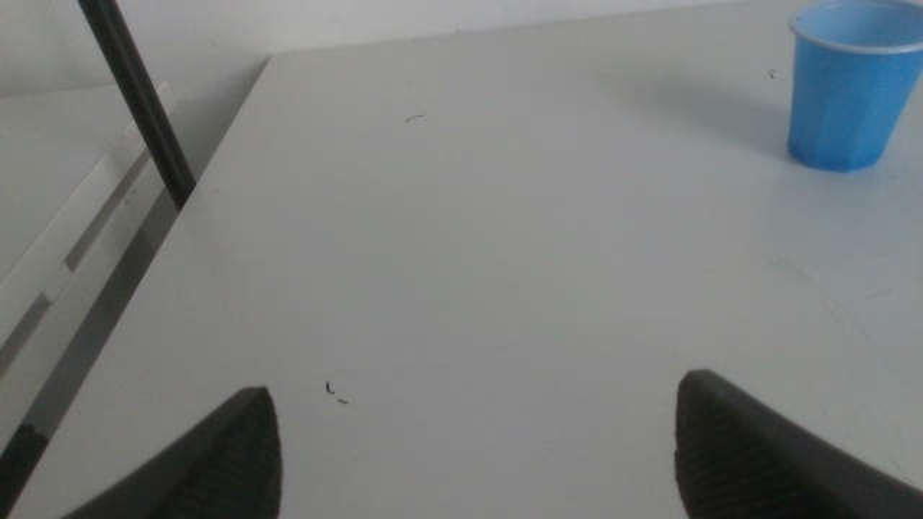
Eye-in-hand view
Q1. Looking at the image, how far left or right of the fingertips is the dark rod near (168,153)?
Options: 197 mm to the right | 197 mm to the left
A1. 197 mm to the left

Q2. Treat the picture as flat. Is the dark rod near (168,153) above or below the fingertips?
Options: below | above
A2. above

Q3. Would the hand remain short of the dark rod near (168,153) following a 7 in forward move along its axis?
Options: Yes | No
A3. Yes

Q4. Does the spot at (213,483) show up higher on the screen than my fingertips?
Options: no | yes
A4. no

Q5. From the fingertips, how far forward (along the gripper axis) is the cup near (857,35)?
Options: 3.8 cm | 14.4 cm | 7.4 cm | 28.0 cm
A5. 28.0 cm

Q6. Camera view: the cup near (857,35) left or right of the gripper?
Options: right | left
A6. right

